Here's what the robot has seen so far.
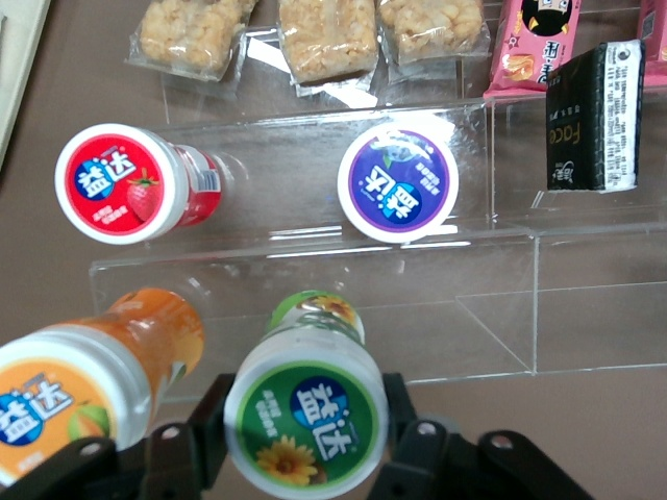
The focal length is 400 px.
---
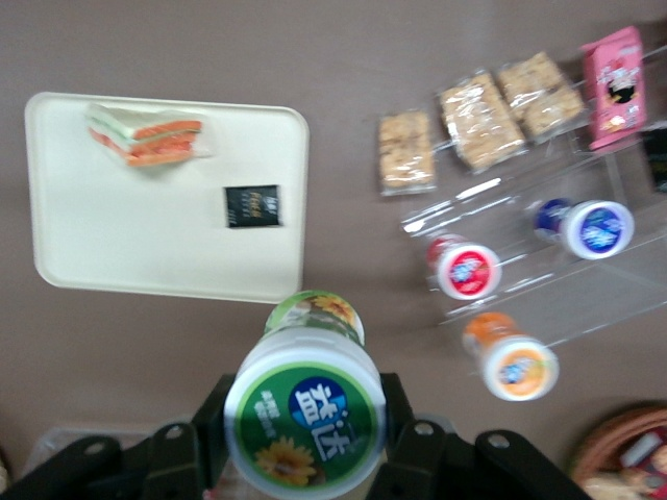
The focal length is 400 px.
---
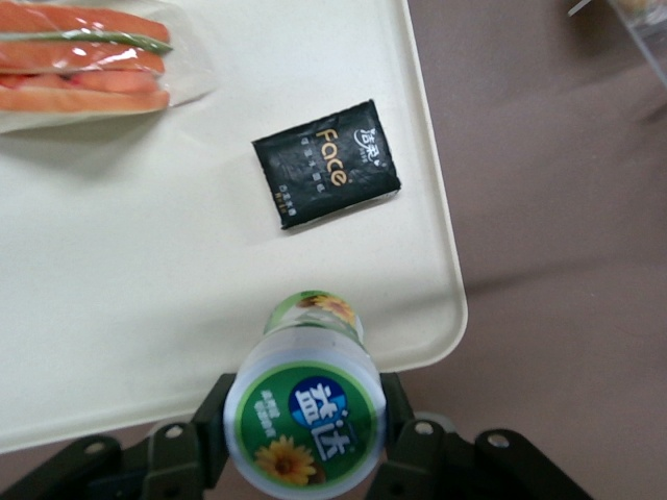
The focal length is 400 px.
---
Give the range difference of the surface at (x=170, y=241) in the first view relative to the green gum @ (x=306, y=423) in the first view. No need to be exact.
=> Just about 9 inches.
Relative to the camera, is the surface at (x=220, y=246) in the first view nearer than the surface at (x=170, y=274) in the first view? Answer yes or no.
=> No
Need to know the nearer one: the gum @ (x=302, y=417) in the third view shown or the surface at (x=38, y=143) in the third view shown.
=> the gum @ (x=302, y=417) in the third view shown
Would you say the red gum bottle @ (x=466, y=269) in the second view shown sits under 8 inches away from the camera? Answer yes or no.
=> No
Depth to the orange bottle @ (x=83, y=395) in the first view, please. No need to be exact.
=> Approximately 5 inches.
